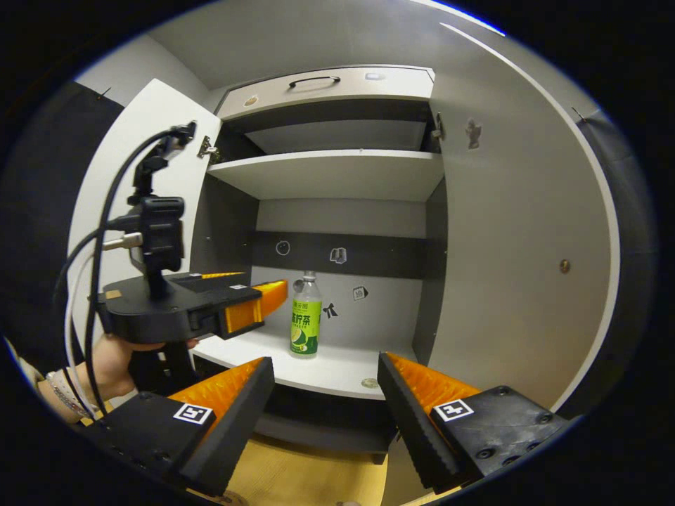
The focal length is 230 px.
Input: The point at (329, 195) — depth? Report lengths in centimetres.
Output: 55.8
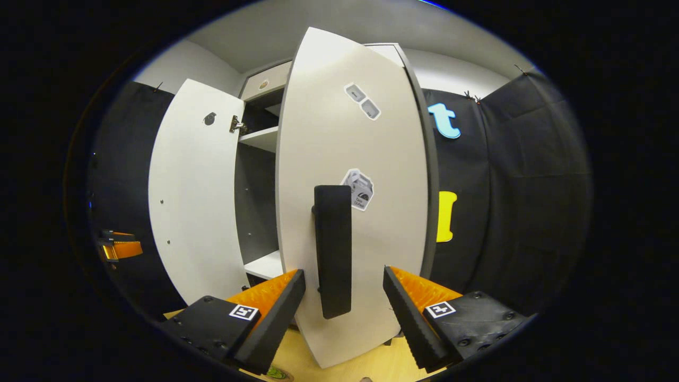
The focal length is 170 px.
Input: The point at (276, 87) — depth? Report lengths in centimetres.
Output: 36.9
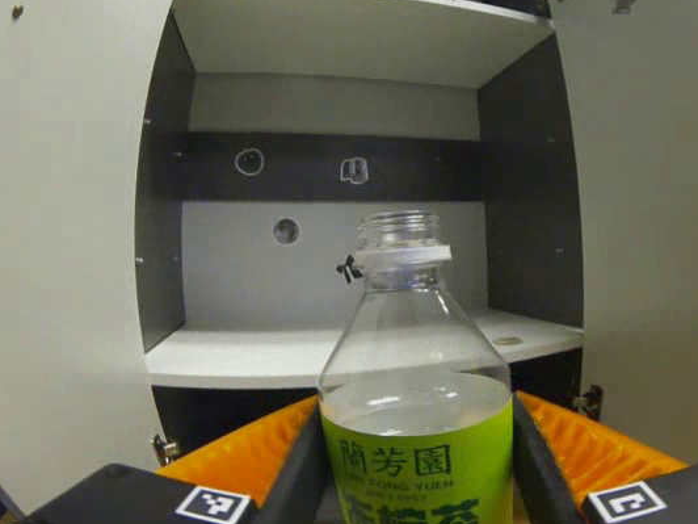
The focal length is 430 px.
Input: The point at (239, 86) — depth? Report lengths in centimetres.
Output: 60.7
